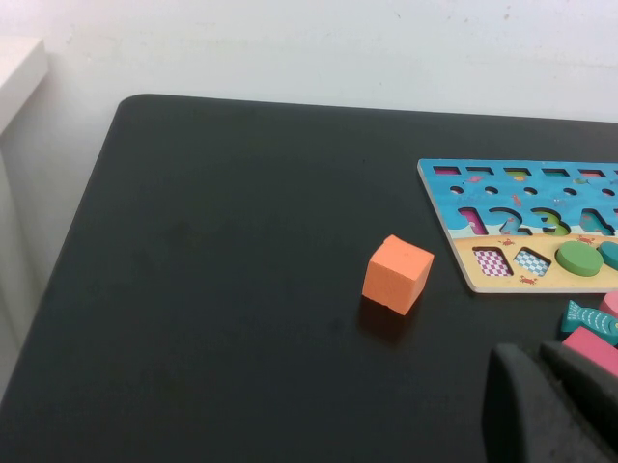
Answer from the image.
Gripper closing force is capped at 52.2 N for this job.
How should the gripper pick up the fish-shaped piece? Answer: Pinch it gently across the body
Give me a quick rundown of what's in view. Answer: A dark tabletop against a pale wall, with an orange block sitting on it. To the right is a blue and tan number puzzle board with some pieces in it, and a teal fish-shaped piece and pink pieces lie nearby. Dark gripper fingers show at the bottom right.
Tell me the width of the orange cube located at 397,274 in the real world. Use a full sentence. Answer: To grasp the orange cube located at 397,274, the gripper must open about 4.1cm.
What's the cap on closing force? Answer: 52.2 N
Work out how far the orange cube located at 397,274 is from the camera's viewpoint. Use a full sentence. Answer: The camera sees the orange cube located at 397,274 at a depth of 38.0cm.
